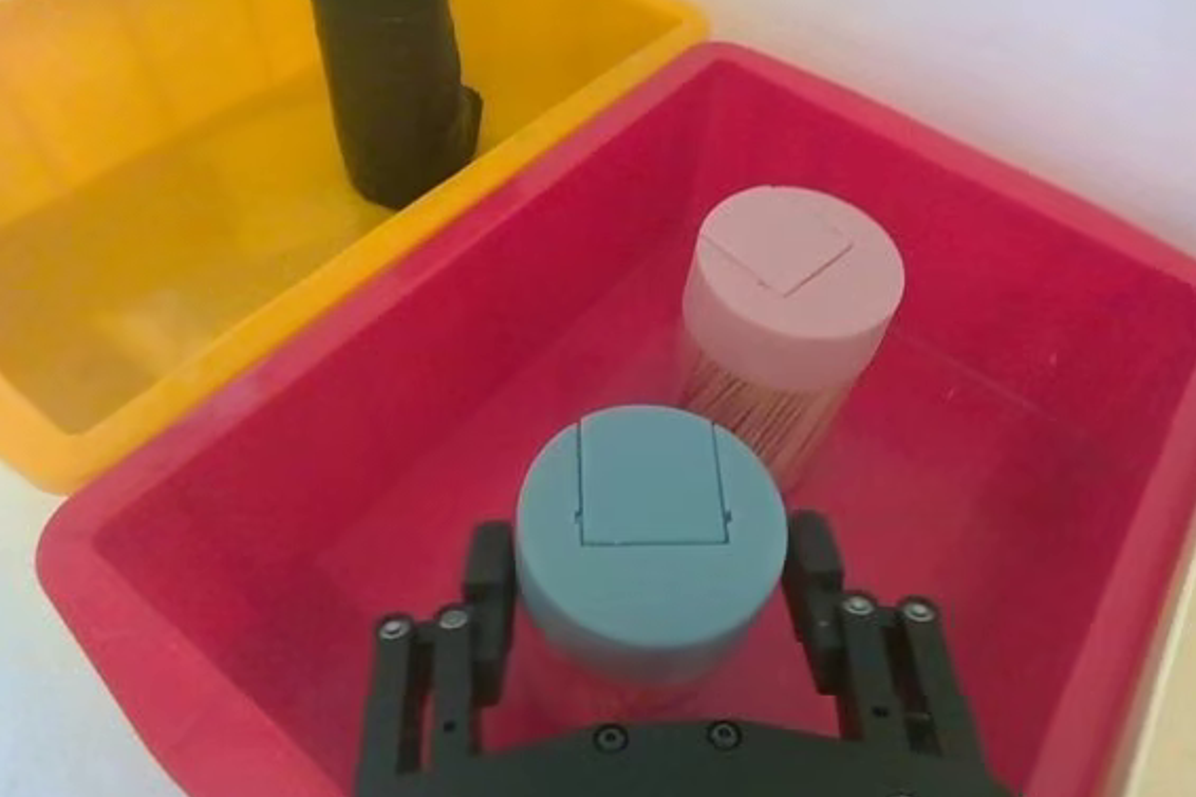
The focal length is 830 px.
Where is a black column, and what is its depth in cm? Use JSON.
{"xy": [387, 32], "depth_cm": 25.0}
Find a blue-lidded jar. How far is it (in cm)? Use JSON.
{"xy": [649, 542], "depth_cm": 15.4}
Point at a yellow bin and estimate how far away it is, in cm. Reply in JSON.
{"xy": [64, 119], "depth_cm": 28.8}
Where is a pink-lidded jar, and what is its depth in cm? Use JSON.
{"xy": [793, 297], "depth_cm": 18.3}
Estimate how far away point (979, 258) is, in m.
0.247
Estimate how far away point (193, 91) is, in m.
0.319
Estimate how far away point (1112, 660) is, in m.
0.152
